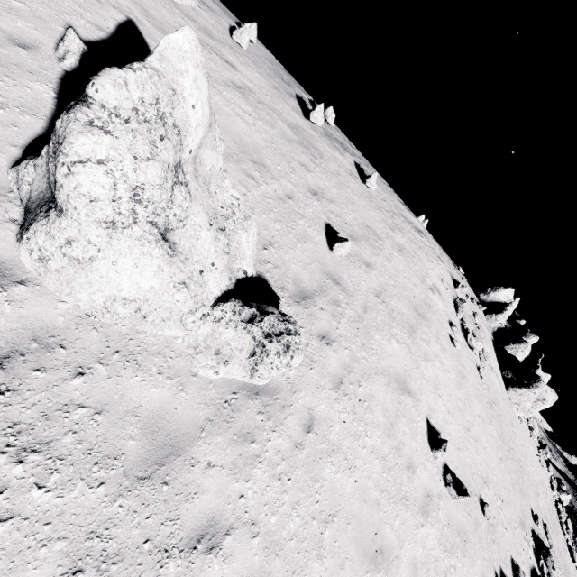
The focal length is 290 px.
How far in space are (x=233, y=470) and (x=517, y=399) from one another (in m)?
23.2

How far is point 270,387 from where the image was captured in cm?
534

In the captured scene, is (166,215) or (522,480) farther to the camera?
(522,480)

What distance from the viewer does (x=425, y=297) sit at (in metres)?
13.6

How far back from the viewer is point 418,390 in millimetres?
9477

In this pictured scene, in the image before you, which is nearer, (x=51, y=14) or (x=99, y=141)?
(x=99, y=141)

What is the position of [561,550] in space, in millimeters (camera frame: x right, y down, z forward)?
(15893, 15263, 16812)

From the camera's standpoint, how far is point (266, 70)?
38.5 ft

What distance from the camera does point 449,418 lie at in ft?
34.2

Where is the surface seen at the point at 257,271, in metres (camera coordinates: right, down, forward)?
(-0.68, -0.37, 6.32)

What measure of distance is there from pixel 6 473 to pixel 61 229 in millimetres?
2489

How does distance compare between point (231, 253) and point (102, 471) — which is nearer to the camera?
point (102, 471)

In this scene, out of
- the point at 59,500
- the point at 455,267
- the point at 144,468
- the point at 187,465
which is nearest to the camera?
the point at 59,500

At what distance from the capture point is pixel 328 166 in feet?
37.6

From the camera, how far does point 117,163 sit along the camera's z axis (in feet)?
10.2

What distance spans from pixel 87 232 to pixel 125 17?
276 inches

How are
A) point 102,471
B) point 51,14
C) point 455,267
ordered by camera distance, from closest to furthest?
point 102,471
point 51,14
point 455,267

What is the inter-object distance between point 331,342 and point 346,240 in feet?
10.6

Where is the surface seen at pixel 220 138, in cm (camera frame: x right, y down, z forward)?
(-120, -265, 509)

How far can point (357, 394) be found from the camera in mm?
7055

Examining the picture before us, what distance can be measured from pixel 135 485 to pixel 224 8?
58.2ft

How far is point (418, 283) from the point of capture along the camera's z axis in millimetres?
13500

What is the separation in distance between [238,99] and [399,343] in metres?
9.35
